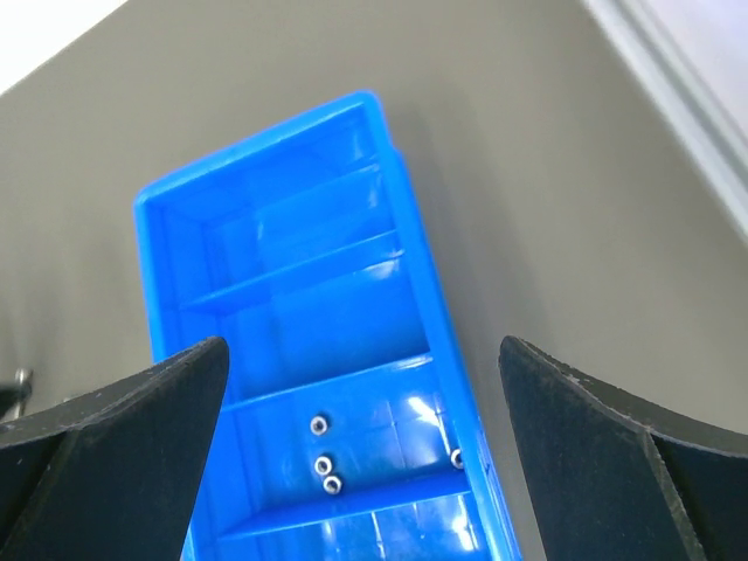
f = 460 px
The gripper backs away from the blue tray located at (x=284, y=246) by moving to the right.
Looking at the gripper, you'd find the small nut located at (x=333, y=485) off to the left in this shot.
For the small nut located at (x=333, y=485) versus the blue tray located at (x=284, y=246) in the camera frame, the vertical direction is down.
